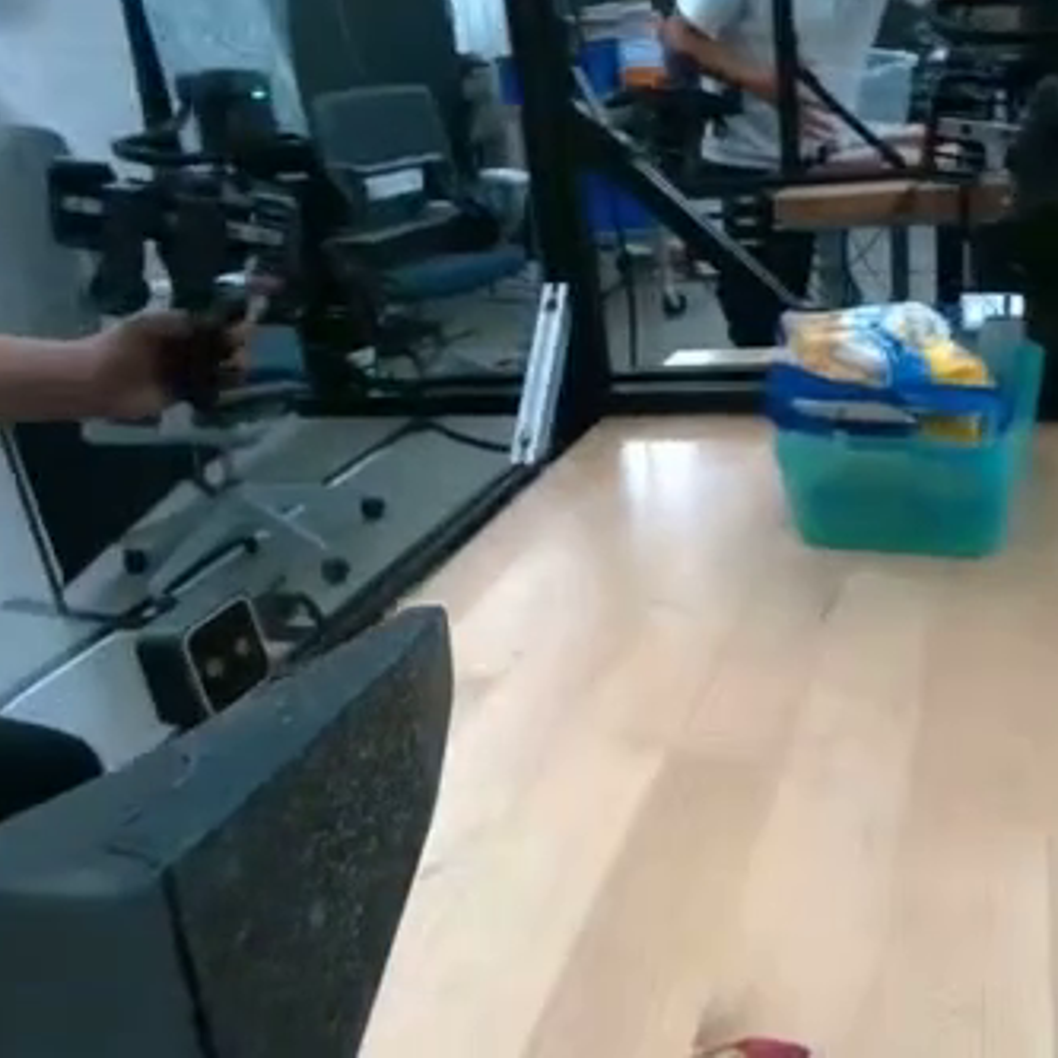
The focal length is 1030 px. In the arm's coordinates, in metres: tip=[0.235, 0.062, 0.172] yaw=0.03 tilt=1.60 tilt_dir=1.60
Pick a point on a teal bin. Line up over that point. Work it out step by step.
Teal bin: at (891, 490)
Spot straight below the gripper: below the image
Gap right in the image ≈ 0.094 m
Gap up in the image ≈ 0.413 m
Image right, in the arm's axes = (cos(yaw), sin(yaw)) = (cos(0.03), sin(0.03)) = (1.000, 0.030)
Image up, in the arm's axes = (-sin(yaw), cos(yaw)) = (-0.030, 1.000)
Move = gap right · image right + gap up · image up = 0.094 · (1.000, 0.030) + 0.413 · (-0.030, 1.000) = (0.082, 0.416) m
Target = tip + move = (0.235, 0.062) + (0.082, 0.416) = (0.317, 0.478) m
Length of the move = √(0.082² + 0.416²) = 0.424 m
Already lined up (within 0.02 m)? 0.424 ≥ 0.02, so no
